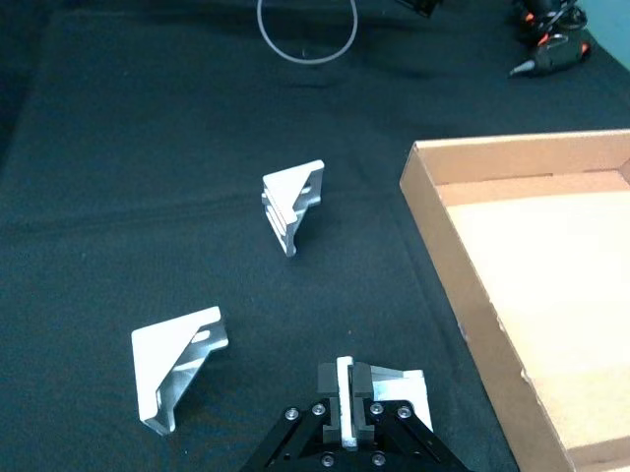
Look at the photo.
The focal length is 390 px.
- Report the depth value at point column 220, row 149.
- 29.1cm
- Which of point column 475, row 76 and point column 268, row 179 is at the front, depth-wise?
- point column 268, row 179
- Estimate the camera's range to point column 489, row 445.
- 19.1cm
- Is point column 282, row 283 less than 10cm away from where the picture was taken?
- no
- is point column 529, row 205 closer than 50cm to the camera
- yes
